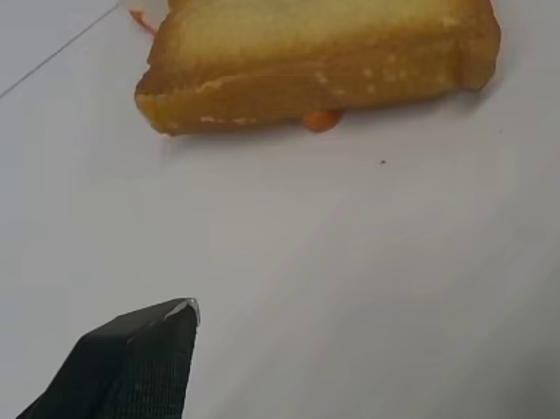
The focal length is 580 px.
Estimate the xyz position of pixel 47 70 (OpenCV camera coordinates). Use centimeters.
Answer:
(-10.0, -5.9, 27.1)

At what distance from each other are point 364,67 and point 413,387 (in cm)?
9.3

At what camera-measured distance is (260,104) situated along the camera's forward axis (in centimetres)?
18.6

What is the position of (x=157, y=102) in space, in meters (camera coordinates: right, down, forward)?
(-0.037, -0.033, 0.189)

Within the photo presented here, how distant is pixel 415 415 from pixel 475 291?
0.122 feet

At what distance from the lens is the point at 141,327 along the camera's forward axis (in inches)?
3.19

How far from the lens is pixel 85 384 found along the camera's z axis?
2.72 inches

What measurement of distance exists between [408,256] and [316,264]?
0.027 m

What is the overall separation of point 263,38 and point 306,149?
3.7 centimetres

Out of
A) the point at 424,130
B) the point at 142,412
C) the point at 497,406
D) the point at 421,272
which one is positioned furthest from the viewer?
the point at 424,130

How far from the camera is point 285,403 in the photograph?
0.147 meters

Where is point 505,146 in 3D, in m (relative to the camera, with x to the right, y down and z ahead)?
(0.068, -0.019, 0.173)

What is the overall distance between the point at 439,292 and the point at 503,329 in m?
0.020

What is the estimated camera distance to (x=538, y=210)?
0.157m

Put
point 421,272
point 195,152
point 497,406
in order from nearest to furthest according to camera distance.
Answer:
point 497,406 < point 421,272 < point 195,152

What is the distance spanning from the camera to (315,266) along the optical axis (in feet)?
0.560

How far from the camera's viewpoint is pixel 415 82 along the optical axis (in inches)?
6.83

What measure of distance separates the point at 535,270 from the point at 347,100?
7.6cm

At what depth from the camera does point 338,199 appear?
0.182 meters

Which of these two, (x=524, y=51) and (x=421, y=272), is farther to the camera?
(x=524, y=51)

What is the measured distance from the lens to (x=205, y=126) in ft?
0.640

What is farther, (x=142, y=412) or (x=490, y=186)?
(x=490, y=186)

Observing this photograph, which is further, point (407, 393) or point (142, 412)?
point (407, 393)
